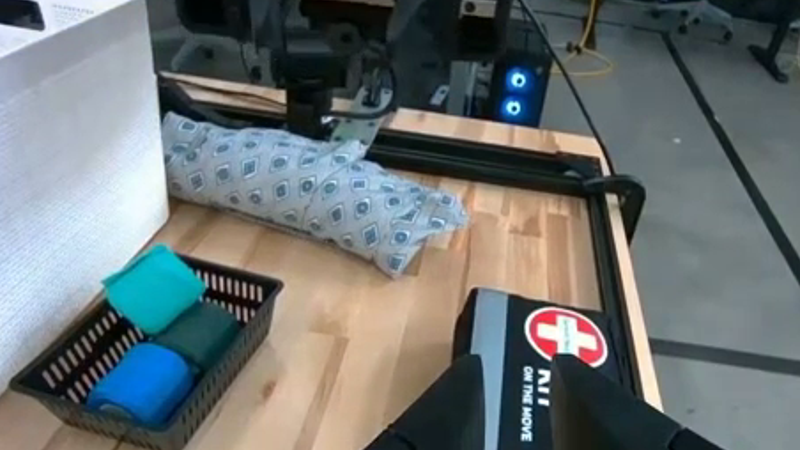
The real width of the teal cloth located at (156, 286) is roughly 5.4 centimeters.
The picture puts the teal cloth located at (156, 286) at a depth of 41.4 centimeters.
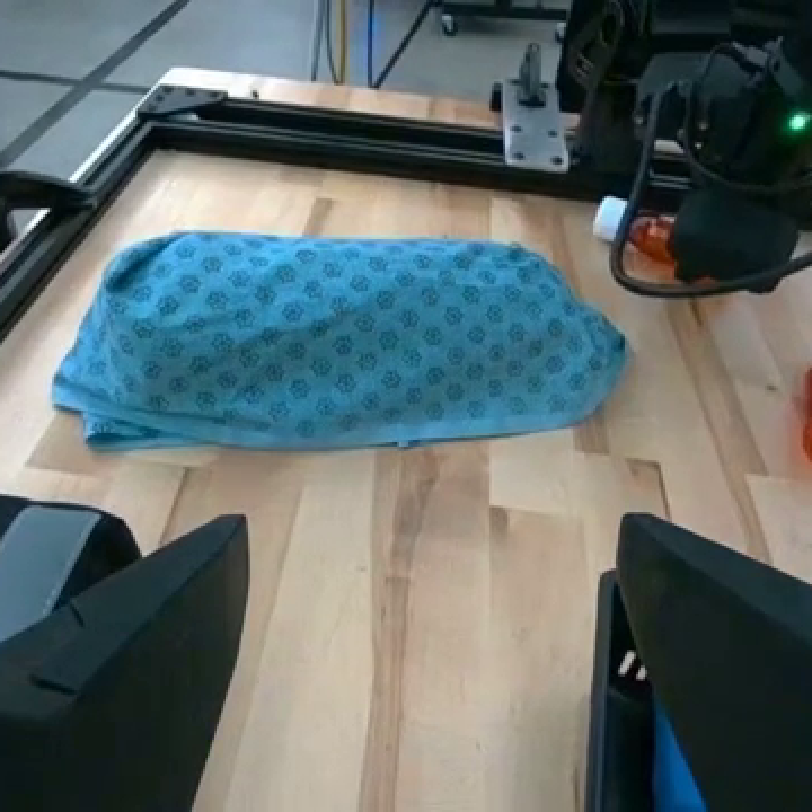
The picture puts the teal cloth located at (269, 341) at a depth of 33.9 centimeters.
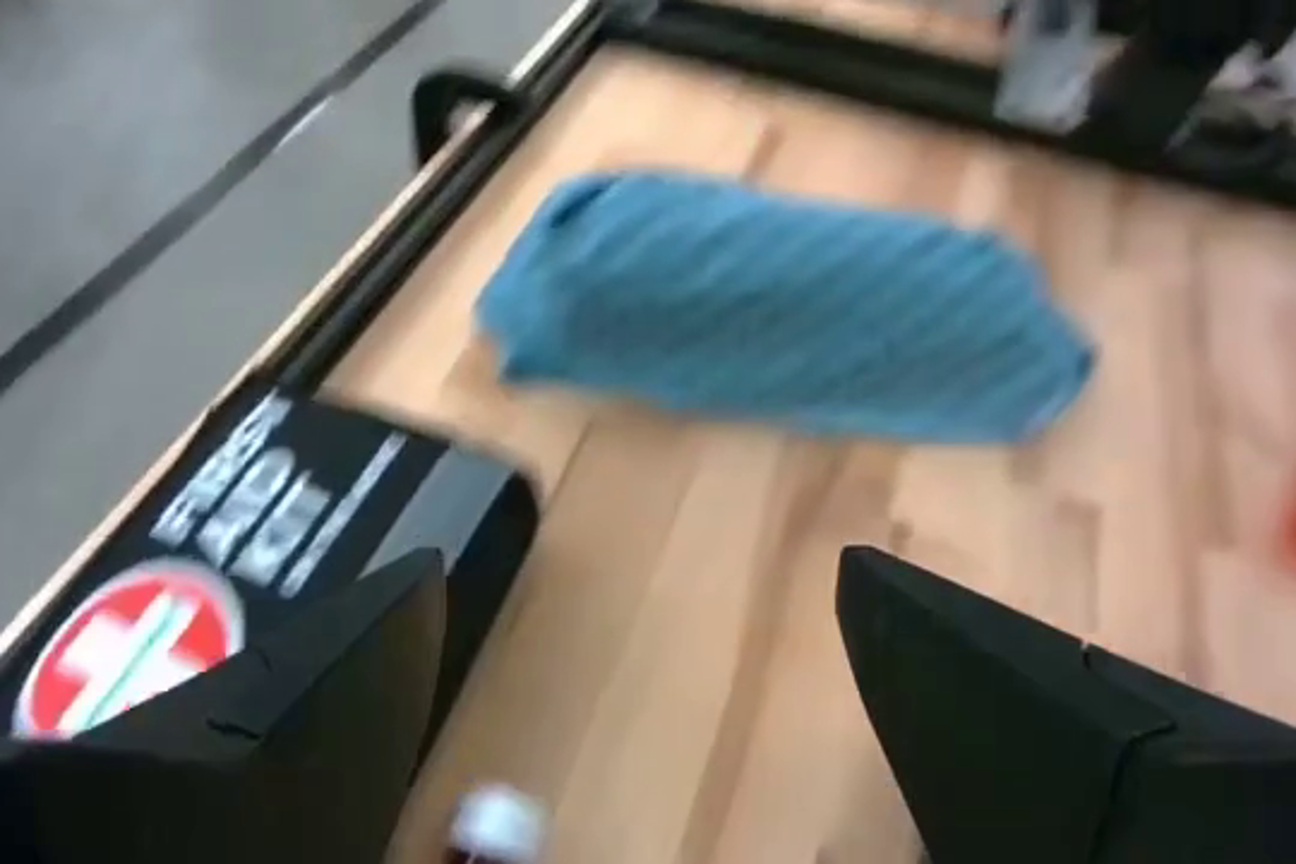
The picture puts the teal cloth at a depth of 34.6 centimeters.
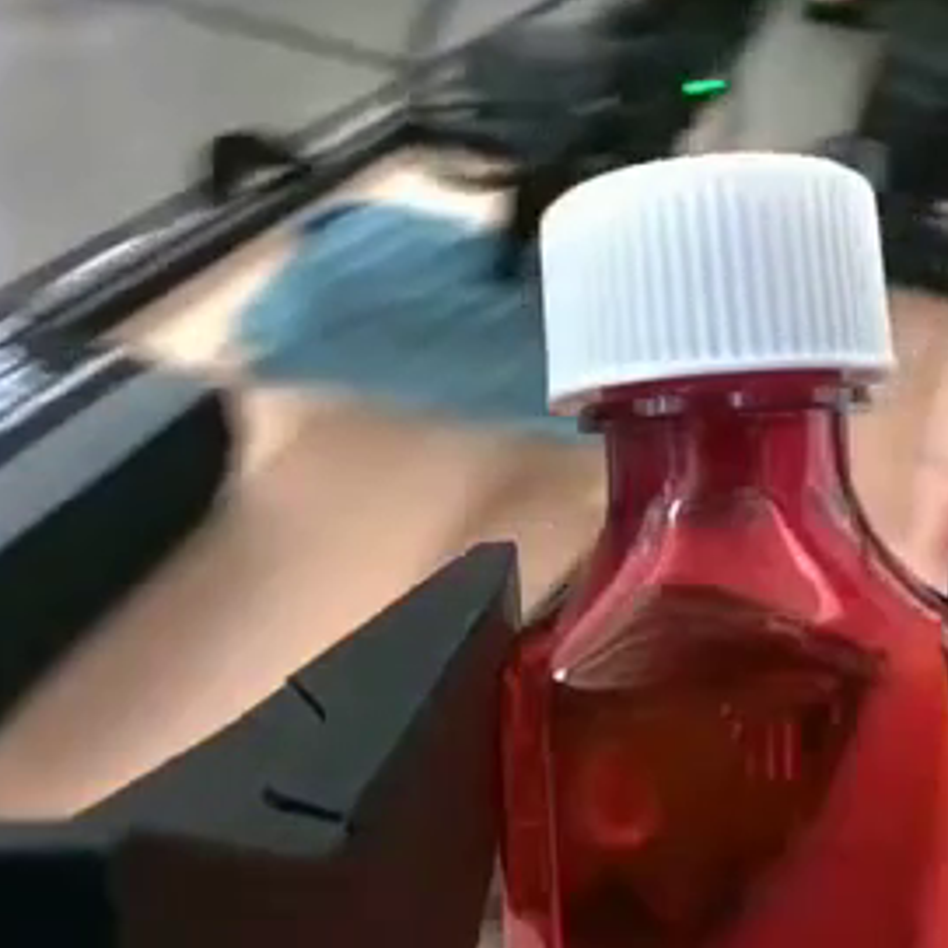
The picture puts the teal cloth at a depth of 56.3 centimeters.
